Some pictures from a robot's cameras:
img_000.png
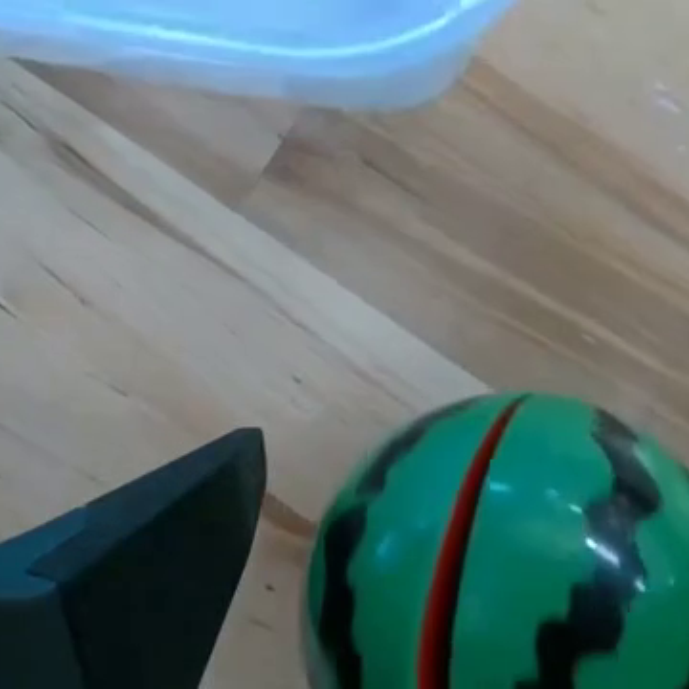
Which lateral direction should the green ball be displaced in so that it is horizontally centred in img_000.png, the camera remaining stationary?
Left.
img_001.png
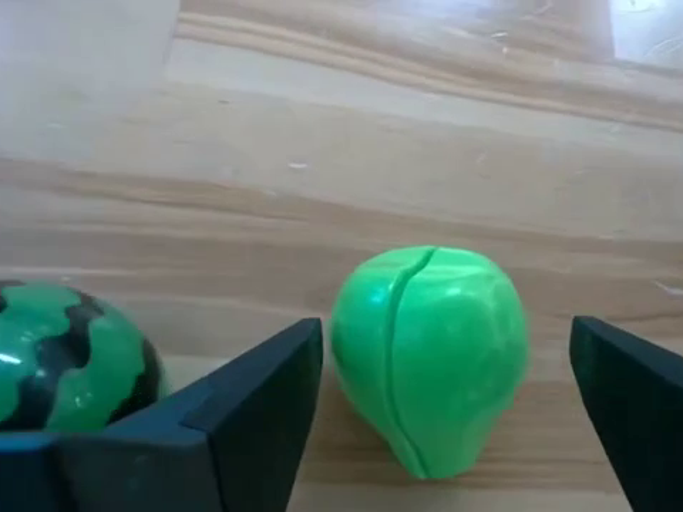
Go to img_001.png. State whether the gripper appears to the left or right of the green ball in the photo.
Right.
